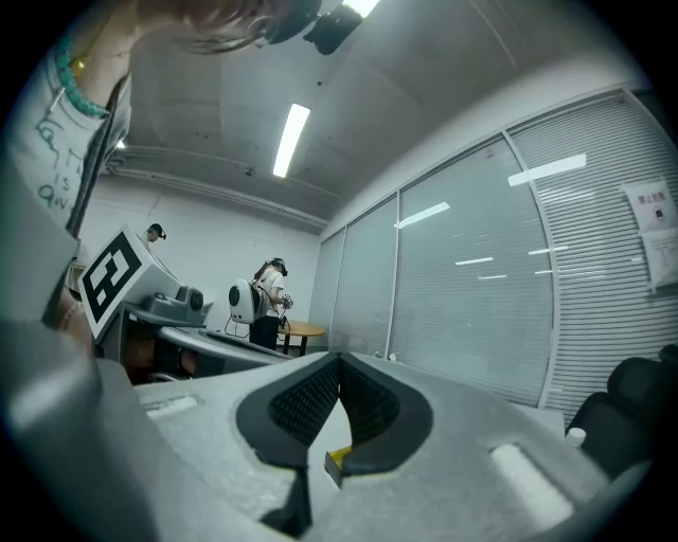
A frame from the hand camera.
Farther one, point (425, 228) or point (378, 259)?

point (378, 259)

Of point (227, 263) and the person seen at (268, 302), which has the smaller depth?

the person seen at (268, 302)

distance camera point (329, 327)

roughly 2.31 meters

Which one is closer to the lens, point (456, 232) or point (222, 249), in this image?

point (456, 232)

Checking: how far is point (289, 210) from my camera right now?

roughly 3.02 meters

Please compute the straight-line distance between point (329, 327) and the person seen at (268, 302).

roughly 1.07 meters

